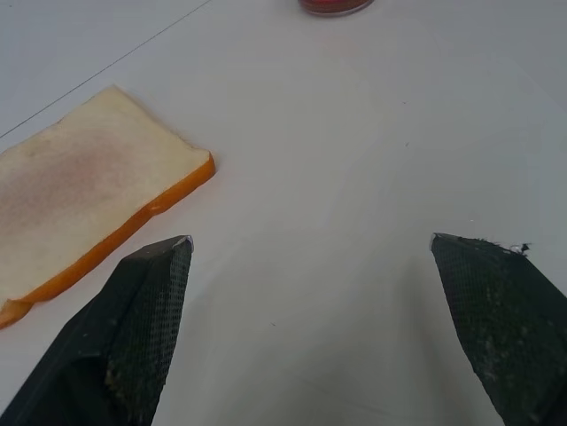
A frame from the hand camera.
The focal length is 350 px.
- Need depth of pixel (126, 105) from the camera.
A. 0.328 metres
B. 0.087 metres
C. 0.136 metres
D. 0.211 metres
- D
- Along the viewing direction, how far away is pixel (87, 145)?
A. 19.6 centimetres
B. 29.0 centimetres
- A
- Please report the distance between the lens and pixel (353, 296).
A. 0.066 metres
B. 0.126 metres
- B
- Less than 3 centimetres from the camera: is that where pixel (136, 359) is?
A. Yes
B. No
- B
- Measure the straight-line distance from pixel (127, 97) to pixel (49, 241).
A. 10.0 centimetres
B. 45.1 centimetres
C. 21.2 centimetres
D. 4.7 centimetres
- A
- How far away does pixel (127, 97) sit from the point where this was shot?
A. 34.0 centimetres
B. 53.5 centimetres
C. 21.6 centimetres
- C
